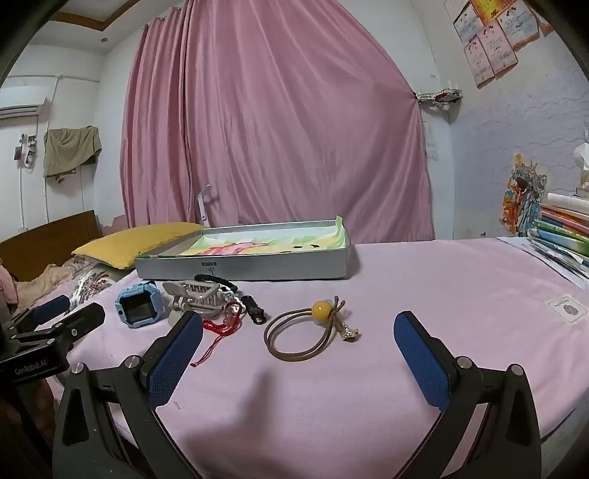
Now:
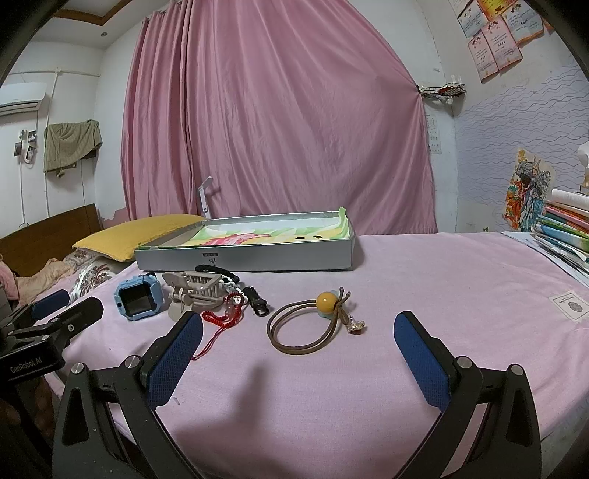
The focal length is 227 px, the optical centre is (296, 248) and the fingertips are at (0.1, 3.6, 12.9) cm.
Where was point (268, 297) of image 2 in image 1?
[265, 306]
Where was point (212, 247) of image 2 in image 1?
[211, 257]
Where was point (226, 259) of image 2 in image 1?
[224, 268]
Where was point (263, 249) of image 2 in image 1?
[261, 258]
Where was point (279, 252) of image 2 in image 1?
[276, 262]
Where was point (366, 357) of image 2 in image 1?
[360, 363]
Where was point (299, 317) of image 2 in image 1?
[295, 325]
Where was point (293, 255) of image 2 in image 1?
[290, 264]
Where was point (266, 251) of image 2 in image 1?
[263, 260]
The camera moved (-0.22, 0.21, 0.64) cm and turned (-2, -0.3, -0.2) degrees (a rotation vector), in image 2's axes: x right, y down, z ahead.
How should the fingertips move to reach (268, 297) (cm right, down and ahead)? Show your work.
In image 1: (265, 306)
Lens distortion: small
Corrected for the turn = (265, 306) rotated by (2, 0.3, 0.2) degrees = (266, 297)
Shift in x = 266 - 268 = -2 px, too small to triangulate
Depth ≈ 22.8 cm
Right of the camera = (x - centre x) · depth / focal length = (268 - 296) · 22.8 / 227 = -2.8 cm
Down from the camera = (y - centre y) · depth / focal length = (297 - 248) · 22.8 / 227 = 4.9 cm
From the fingertips = (right, down, depth) - fingertips = (-2.8, 4.9, 22.8) - (0.1, 3.6, 12.9) = (-2.9, 1.3, 9.9) cm
Between the fingers? no
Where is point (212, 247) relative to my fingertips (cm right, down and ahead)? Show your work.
In image 1: (211, 257)
Lens distortion: small
Corrected for the turn = (211, 257) rotated by (2, 0.3, 0.2) degrees = (212, 249)
Shift in y = 249 - 247 = 2 px, too small to triangulate
Depth ≈ 27.7 cm
Right of the camera ≈ -10.8 cm
Down from the camera ≈ -0.1 cm
From the fingertips = (right, down, depth) - fingertips = (-10.8, -0.1, 27.7) - (0.1, 3.6, 12.9) = (-10.9, -3.7, 14.8) cm
Between the fingers? no
